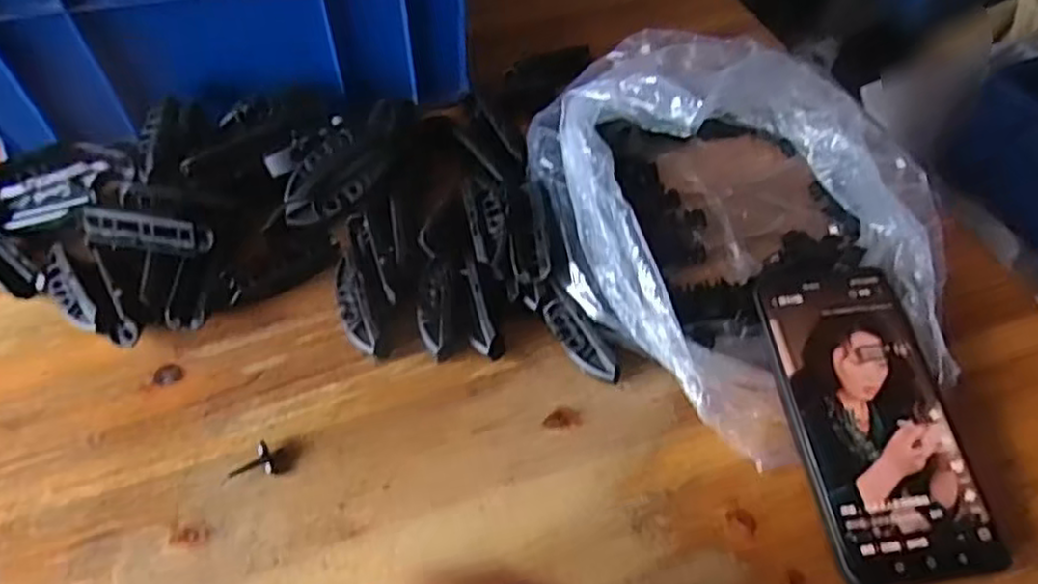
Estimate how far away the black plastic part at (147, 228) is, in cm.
40.2
